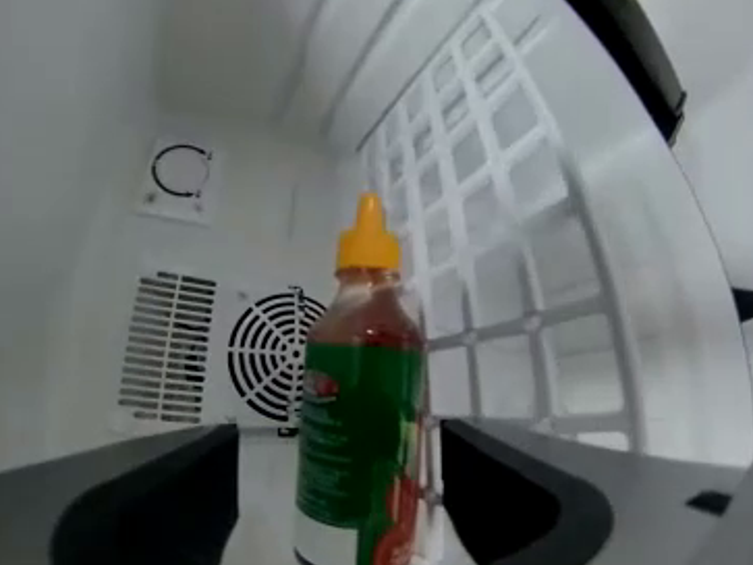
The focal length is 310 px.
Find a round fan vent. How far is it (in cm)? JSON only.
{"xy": [266, 350], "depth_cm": 17.3}
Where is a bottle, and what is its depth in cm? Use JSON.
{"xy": [359, 414], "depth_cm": 10.0}
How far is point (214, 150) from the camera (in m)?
0.212
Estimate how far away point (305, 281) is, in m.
0.202
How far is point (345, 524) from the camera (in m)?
0.088
